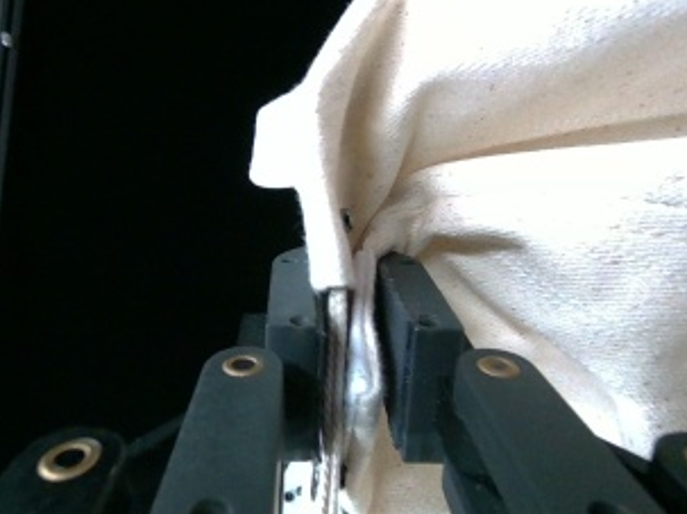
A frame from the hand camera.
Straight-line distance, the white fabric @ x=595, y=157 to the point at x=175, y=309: 42 in.
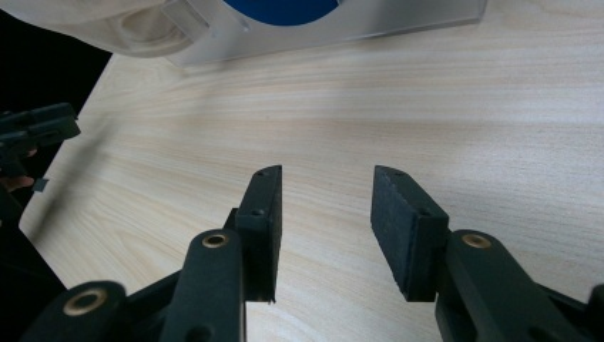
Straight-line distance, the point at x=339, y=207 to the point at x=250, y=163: 3 in.
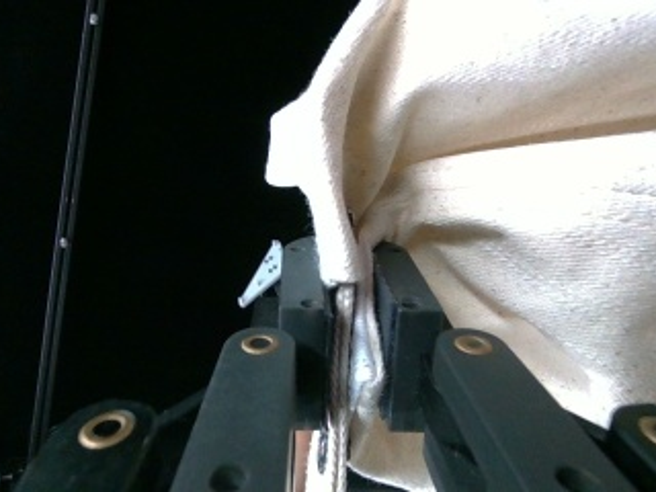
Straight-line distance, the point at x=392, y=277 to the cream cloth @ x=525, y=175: 3 in.
